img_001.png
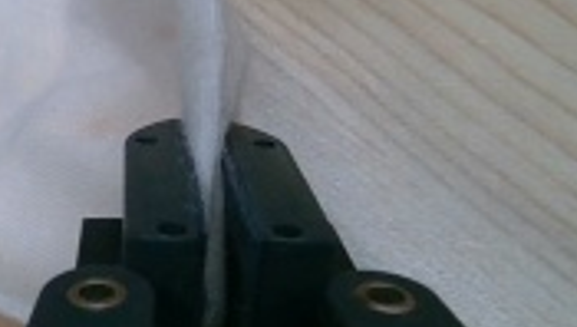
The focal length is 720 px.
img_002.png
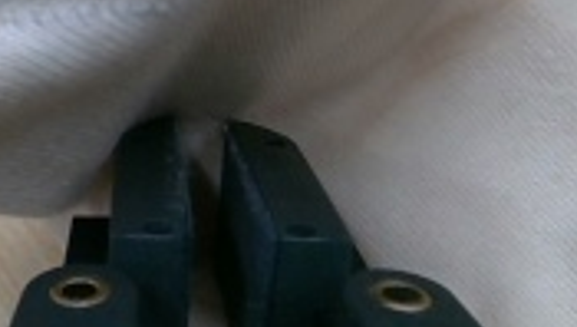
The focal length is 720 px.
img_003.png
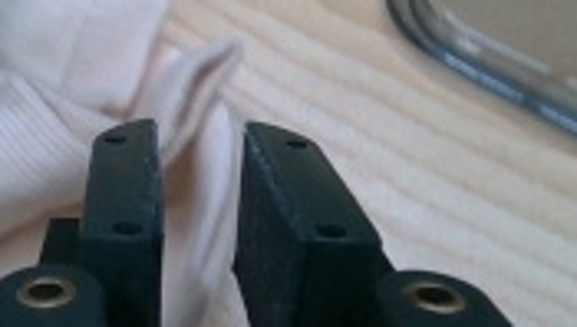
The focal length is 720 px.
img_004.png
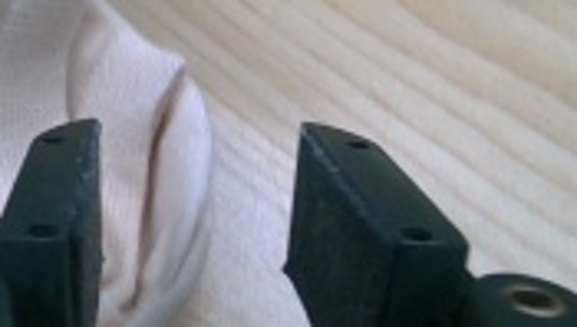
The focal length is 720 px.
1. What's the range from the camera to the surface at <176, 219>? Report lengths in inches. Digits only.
4.7
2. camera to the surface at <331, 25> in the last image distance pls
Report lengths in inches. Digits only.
7.3
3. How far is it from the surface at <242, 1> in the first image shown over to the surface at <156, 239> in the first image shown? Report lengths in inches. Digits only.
3.2
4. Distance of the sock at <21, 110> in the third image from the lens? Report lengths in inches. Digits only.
3.9
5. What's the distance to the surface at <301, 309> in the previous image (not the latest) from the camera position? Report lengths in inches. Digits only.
3.0
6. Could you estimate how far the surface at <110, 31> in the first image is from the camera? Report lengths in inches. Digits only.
4.9
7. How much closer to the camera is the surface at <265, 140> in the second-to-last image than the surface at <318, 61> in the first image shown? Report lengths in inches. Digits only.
1.7
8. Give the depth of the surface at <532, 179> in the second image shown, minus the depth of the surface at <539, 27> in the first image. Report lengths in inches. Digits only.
-0.9
